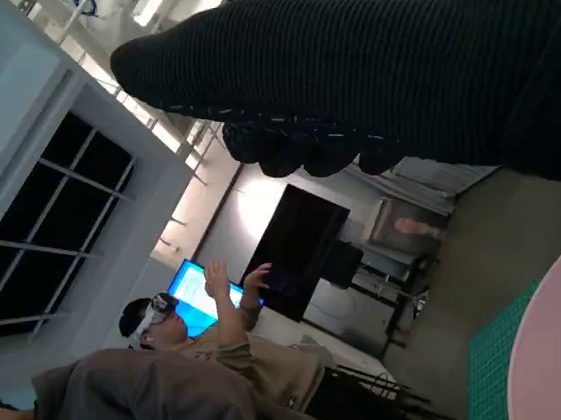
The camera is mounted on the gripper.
Input: Compute the depth of the point at (400, 112) in camera coordinates. (in centimeters) Roughly is fine. Leave out the unit.
Output: 7
Input: Estimate how far from the lens the point at (441, 117) is. (in centimeters) Roughly is fine. Leave out the unit.
Output: 7
Input: How far off is the point at (273, 65) from whoever took this picture (centimeters)? Roughly is fine. Leave out the unit.
Output: 8
Input: How far is the point at (199, 44) from me, looking through this camera (centimeters)? Roughly is fine. Leave out the unit.
Output: 8
Input: Checking: how far is the point at (475, 100) from my camera right now (centimeters)? Roughly is fine. Leave out the unit.
Output: 6
